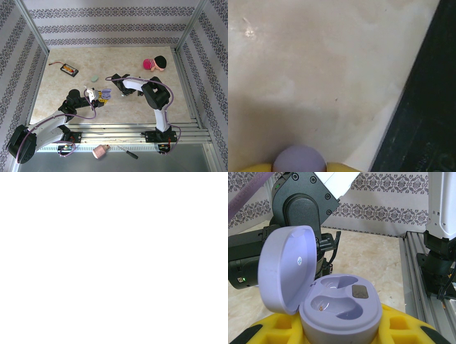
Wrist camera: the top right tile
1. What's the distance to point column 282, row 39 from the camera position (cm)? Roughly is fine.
8 cm
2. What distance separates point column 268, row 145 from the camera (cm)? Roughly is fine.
9 cm
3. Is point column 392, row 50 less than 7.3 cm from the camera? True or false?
False
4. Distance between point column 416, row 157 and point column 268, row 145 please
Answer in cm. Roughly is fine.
5 cm
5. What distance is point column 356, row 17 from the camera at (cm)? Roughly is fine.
10 cm
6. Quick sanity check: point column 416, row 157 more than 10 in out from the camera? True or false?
False
